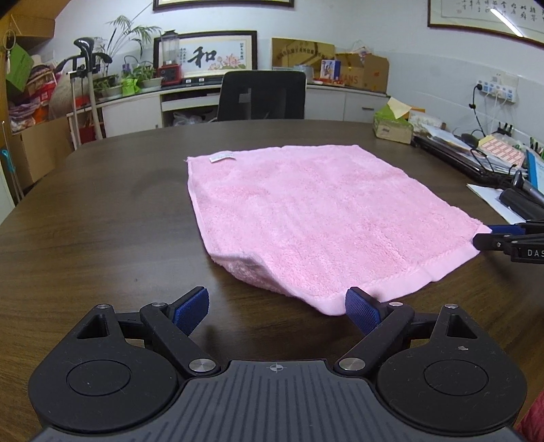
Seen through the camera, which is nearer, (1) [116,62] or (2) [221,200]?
(2) [221,200]

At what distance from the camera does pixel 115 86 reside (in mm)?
1239

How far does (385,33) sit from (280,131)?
176.2 centimetres

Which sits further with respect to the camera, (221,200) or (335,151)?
(335,151)

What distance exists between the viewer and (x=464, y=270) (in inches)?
7.67

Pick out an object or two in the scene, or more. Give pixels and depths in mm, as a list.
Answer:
- pink towel [306,218]: 246 mm
- black office chair [262,95]: 1103 mm
- dark wooden table [102,221]: 237 mm

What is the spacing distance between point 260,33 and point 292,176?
199.5 centimetres

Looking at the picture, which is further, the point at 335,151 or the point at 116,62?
the point at 116,62

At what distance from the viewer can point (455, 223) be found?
0.836 feet

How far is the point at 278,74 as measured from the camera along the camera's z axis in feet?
3.415

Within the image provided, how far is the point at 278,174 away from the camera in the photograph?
32.2 cm

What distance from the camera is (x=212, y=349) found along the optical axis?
137mm

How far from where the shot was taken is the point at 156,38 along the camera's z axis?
4.527 ft

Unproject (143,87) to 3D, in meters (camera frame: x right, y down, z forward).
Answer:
(-0.873, -0.941, 1.294)

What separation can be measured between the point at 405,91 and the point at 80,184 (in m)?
1.899

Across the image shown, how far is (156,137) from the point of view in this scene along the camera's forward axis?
509mm

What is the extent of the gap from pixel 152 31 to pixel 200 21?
0.382 metres

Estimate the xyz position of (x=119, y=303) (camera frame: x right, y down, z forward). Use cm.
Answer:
(-11.6, 5.3, 15.5)
